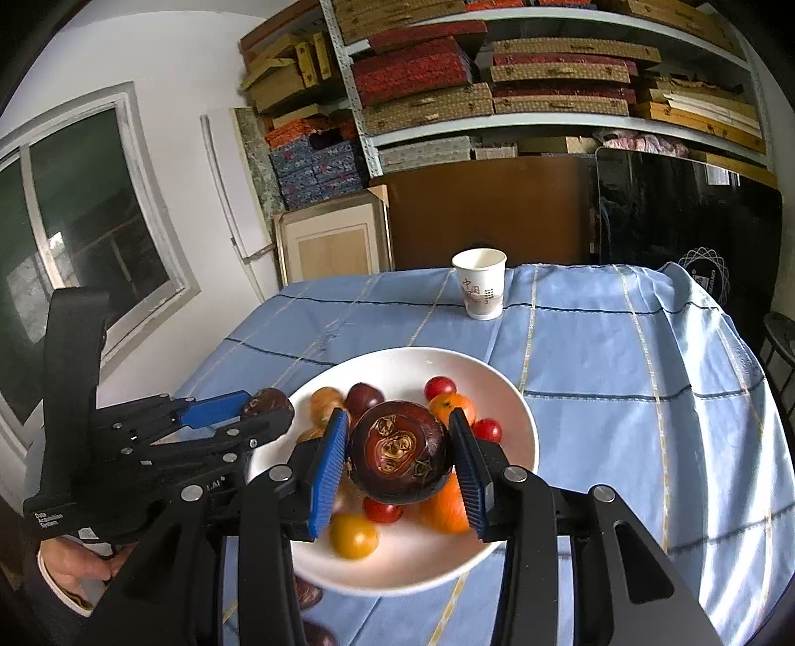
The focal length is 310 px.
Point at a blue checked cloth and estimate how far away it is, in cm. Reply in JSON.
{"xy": [647, 395], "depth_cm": 23.9}
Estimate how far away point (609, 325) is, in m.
0.340
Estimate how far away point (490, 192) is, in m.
1.054
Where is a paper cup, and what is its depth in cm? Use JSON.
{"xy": [476, 277], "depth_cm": 37.6}
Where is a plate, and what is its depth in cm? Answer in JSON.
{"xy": [415, 557], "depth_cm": 18.0}
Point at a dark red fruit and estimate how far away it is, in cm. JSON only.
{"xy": [362, 395], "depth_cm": 29.0}
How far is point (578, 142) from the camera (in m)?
0.851
